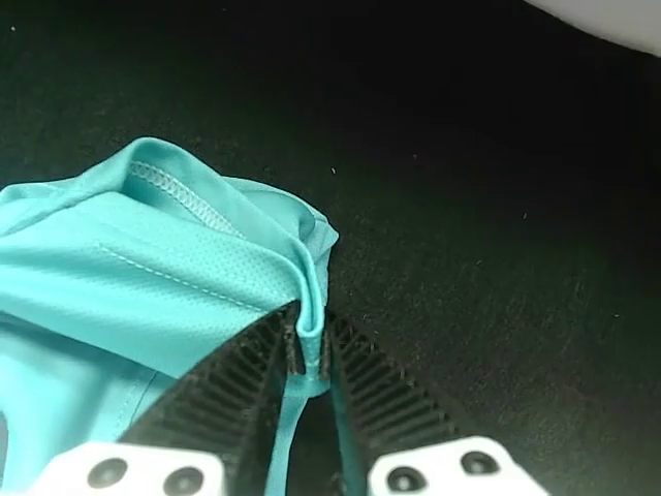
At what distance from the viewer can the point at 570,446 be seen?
196 mm

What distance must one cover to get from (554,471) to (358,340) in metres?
0.134

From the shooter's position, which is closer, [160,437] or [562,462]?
[160,437]

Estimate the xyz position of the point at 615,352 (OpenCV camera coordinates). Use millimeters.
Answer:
(127, 49, 206)

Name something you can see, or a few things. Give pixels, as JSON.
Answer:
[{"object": "stitched hem", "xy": [177, 190]}]

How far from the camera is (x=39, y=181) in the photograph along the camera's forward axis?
0.596 feet

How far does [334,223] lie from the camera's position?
19.6cm

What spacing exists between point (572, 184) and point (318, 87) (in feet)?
0.408

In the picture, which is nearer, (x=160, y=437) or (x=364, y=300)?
(x=160, y=437)

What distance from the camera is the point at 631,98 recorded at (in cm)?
23.1

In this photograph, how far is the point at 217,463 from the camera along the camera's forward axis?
0.246 ft

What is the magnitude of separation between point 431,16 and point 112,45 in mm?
143

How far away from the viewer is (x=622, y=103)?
230 millimetres

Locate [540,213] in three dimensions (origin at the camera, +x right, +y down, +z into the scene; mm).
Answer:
(97, -13, 212)

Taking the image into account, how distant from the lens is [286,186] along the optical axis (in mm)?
196

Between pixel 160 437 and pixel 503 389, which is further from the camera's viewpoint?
pixel 503 389

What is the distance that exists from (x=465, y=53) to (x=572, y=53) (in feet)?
0.185

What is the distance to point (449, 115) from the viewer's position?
0.701ft
